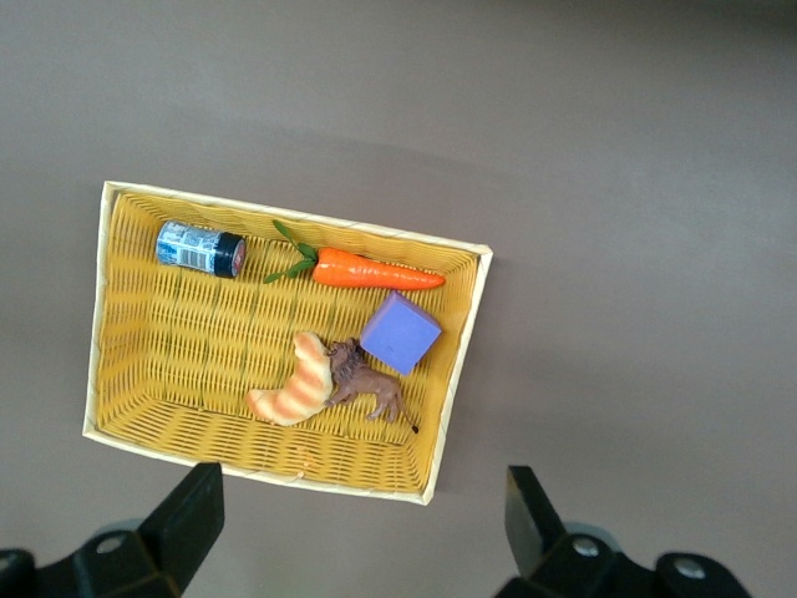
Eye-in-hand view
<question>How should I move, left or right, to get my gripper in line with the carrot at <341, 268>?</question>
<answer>Left</answer>
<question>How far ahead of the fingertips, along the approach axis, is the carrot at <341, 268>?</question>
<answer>36.4 centimetres</answer>
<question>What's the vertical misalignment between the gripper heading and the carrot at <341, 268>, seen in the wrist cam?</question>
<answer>Up 5.3 centimetres</answer>
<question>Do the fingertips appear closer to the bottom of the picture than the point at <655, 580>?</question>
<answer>No</answer>
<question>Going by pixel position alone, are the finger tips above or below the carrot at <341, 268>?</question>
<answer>Below</answer>
